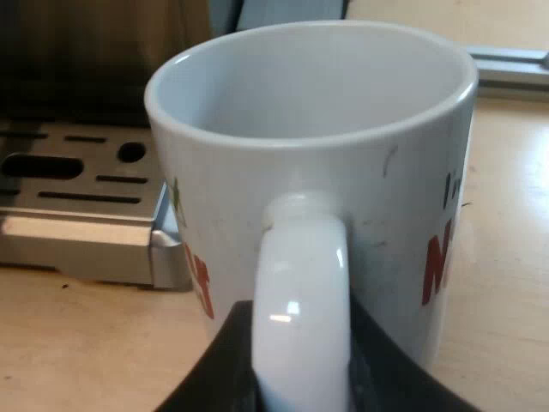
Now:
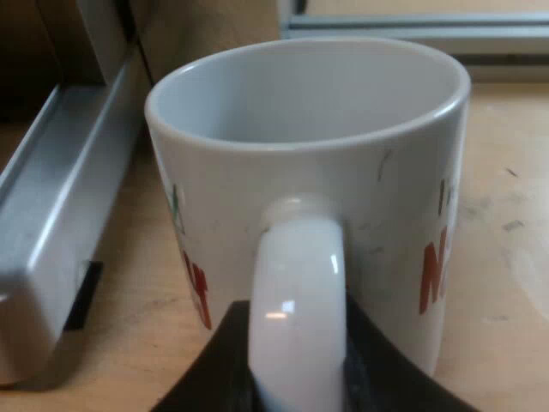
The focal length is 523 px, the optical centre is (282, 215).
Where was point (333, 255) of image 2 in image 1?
moved
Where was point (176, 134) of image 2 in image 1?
moved
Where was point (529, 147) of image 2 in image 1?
[490, 149]
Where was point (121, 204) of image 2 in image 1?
hidden
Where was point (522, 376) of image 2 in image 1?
[462, 298]
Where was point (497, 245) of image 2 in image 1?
[459, 218]
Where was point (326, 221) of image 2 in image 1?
moved
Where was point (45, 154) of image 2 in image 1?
hidden
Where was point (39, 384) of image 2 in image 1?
[184, 289]
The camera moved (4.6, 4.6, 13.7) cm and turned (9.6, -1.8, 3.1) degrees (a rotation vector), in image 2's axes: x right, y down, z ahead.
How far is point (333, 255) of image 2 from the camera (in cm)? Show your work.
Same point in image 1: it moved, so can't triangulate
Estimated depth ≈ 9.6 cm
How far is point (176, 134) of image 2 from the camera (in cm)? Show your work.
Same point in image 1: it moved, so can't triangulate
Estimated depth ≈ 11.7 cm
